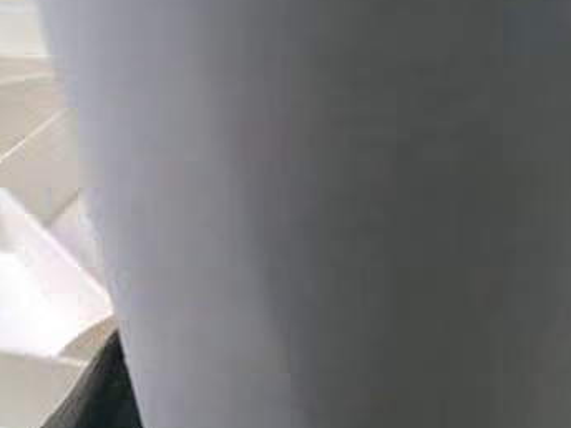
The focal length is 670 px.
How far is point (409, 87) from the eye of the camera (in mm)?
41

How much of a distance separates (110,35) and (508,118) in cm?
2.7

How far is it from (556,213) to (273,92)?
0.86 inches

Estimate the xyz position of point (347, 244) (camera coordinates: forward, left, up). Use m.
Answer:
(0.046, -0.004, -0.002)

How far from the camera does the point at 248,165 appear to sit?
0.04 metres

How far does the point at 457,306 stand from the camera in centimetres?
4.9

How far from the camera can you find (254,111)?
43 millimetres

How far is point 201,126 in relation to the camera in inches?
1.74

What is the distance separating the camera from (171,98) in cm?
4.4

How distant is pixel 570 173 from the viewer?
1.79 inches

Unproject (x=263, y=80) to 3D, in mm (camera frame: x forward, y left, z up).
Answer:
(42, 1, 8)

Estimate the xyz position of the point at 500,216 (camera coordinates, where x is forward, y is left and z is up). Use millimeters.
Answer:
(46, -15, 0)

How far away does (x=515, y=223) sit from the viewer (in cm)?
4.6

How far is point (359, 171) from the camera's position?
4.4 centimetres

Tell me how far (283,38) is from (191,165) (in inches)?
0.44
